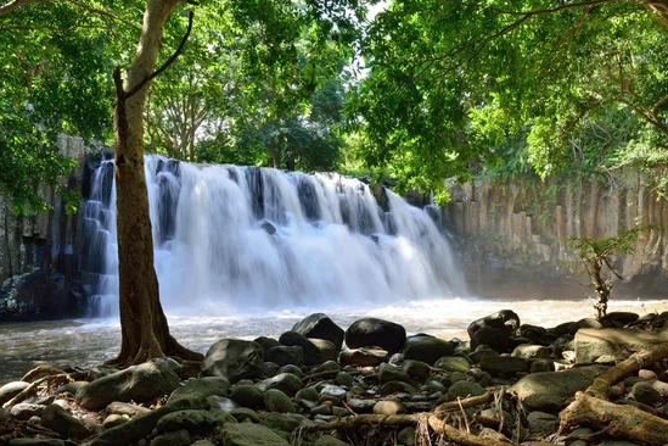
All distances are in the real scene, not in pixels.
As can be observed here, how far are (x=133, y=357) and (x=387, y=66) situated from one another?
5.01m

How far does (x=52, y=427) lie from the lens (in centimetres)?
387

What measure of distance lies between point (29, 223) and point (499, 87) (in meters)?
13.9

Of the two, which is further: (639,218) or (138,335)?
(639,218)

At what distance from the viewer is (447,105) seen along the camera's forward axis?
7825mm

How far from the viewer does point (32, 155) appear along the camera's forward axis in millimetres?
11264

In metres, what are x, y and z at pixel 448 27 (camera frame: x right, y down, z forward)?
(1.49, -2.55, 7.01)

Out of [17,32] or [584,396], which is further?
[17,32]

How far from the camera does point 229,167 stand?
20.1m

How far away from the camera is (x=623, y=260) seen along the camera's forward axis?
22033mm

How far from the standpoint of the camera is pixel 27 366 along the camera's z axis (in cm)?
802

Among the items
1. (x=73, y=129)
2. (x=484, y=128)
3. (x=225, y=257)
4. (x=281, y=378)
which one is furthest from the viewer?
(x=225, y=257)

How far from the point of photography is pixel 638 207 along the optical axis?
2066 cm

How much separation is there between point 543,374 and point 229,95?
24059 mm

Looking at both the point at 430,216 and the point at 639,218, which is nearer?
the point at 639,218

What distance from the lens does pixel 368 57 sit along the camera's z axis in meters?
8.11

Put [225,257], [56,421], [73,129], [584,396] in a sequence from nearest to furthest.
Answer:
[584,396]
[56,421]
[73,129]
[225,257]

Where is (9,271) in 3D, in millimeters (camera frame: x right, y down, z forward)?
(-9136, 1349, 15369)

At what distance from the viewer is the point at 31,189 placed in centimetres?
1046

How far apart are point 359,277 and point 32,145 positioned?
39.6 feet

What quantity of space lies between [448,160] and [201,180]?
12.2 meters

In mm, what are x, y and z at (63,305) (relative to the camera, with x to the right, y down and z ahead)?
(-7849, 2384, 15875)

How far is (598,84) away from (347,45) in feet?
18.7
